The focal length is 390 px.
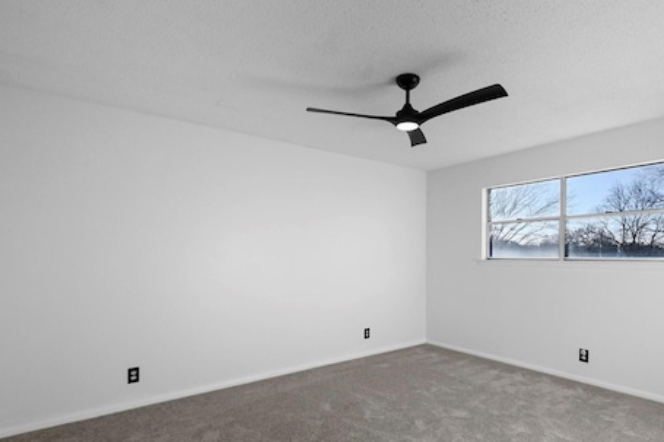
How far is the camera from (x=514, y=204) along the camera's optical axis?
15.1 ft

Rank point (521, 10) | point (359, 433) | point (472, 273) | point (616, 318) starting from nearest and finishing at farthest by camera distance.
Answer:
point (521, 10), point (359, 433), point (616, 318), point (472, 273)

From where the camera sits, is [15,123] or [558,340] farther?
[558,340]

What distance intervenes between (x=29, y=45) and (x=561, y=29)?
3.03 m

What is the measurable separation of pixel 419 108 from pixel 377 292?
2584 mm

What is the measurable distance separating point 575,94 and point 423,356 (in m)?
3.28

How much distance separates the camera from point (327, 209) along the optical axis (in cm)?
465

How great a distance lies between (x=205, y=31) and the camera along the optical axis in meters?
2.31

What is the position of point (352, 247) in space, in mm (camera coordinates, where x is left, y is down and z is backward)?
(-275, 341, -4835)

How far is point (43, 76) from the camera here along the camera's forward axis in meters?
2.96

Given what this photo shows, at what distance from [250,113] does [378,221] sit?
2249 millimetres

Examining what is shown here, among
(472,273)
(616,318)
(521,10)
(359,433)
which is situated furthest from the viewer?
(472,273)

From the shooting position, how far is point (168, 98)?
3275 millimetres

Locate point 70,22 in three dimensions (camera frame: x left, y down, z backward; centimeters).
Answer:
(137, -104, -230)

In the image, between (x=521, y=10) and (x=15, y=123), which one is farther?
(x=15, y=123)

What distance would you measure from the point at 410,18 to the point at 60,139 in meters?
2.77

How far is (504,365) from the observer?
167 inches

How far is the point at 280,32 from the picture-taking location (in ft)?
7.47

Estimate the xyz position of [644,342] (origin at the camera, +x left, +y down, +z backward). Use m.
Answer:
(-2.85, 1.10, -3.24)

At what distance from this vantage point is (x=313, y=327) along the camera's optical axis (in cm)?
443

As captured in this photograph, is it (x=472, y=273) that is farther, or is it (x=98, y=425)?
(x=472, y=273)

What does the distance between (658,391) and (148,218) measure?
475 cm

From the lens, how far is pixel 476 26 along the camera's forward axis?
6.93ft
